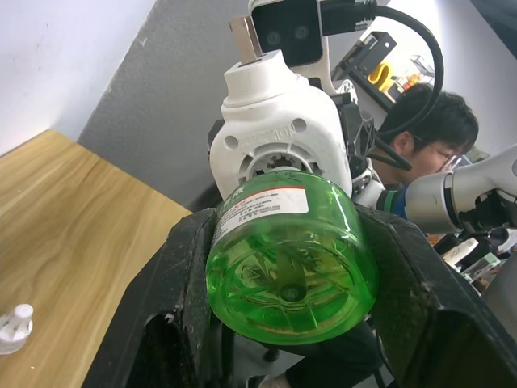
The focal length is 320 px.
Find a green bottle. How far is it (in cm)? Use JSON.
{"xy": [292, 270], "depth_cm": 7.6}
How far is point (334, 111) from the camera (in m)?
0.130
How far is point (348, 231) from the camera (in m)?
0.073
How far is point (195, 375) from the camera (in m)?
0.065
